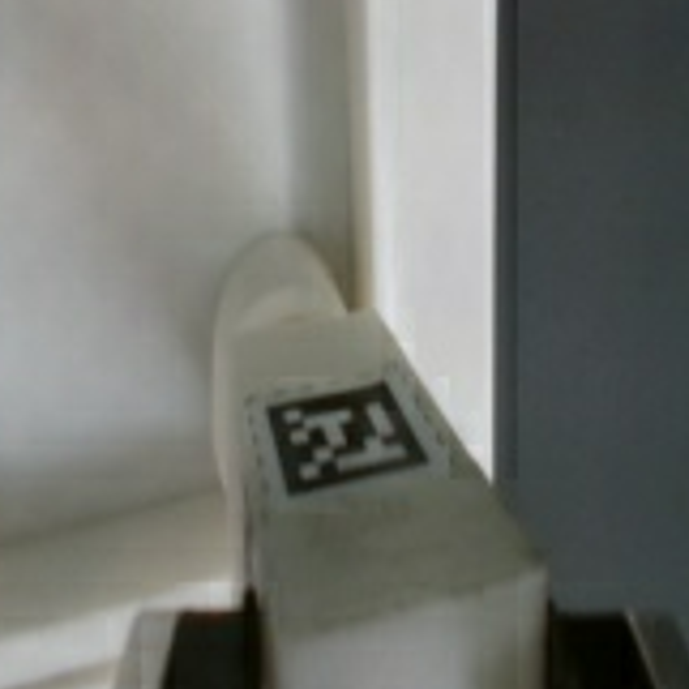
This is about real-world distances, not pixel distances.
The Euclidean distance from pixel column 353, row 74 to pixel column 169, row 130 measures 0.043 m.
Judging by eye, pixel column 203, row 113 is 0.155 m from the camera.
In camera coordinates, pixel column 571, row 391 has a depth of 0.188 m.
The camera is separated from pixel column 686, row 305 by 0.190 m.
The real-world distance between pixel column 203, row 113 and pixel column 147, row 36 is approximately 0.015 m.
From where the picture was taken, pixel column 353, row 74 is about 0.157 m away.
